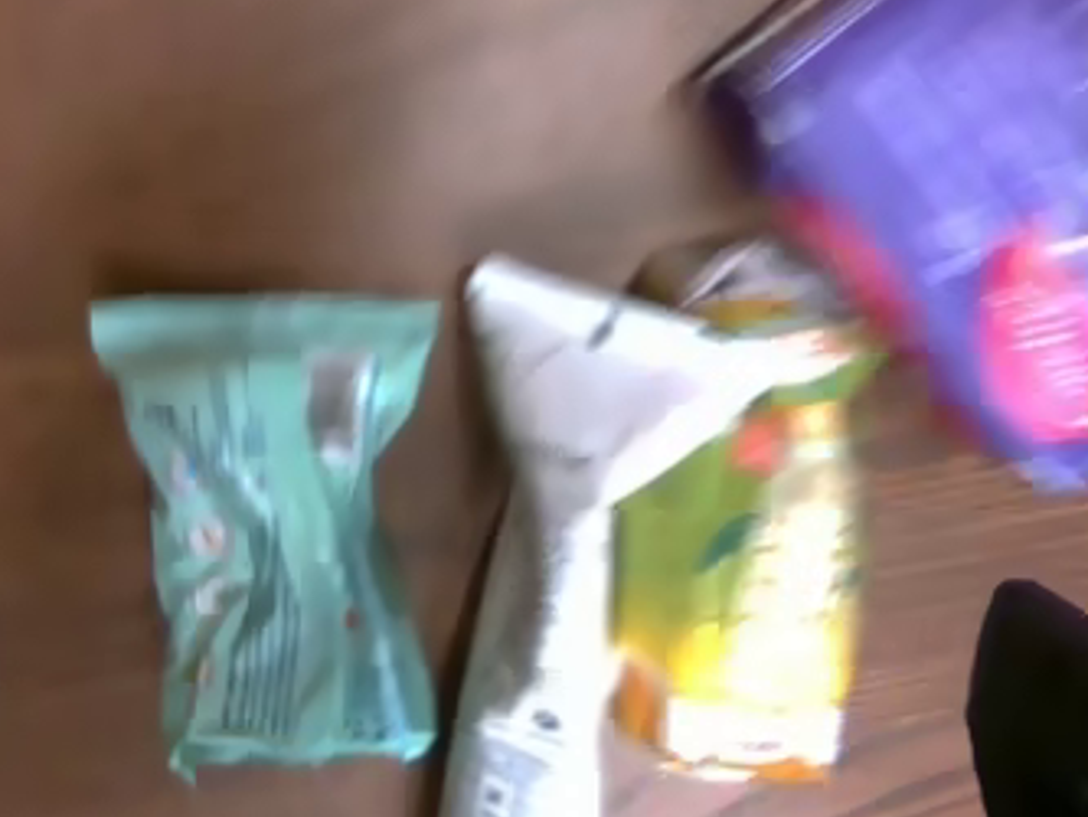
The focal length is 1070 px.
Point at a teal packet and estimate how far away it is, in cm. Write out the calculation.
Position in the image: (272, 377)
Opposite edges: (264, 299), (274, 763)
Apparent size = √((274 − 264)² + (763 − 299)²) = 464 px
Physical size ≈ 11.8 cm
Distance = focal length × physical size / apparent size = 1070 × 11.8 / 464 = 27.2 cm
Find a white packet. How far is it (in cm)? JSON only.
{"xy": [622, 380], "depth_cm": 24.7}
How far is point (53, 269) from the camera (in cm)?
28.8
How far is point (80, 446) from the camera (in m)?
0.294
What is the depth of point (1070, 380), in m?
0.244
